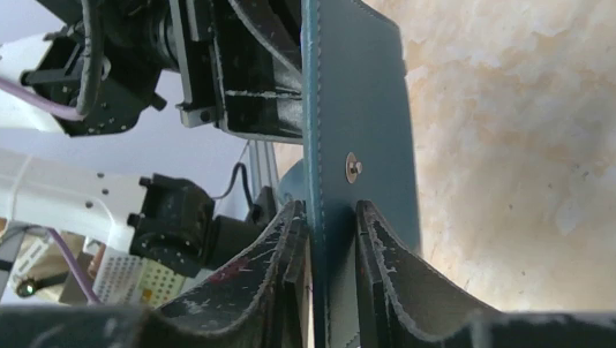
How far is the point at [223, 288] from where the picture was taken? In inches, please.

3.3 in, roughly.

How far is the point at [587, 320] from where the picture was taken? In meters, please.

Approximately 0.033 m.

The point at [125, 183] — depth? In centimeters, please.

52.1 cm or so.

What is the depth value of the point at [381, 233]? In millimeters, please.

Depth: 113 mm.

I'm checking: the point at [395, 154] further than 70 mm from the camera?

Yes.

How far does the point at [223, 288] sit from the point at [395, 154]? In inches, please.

approx 4.0 in

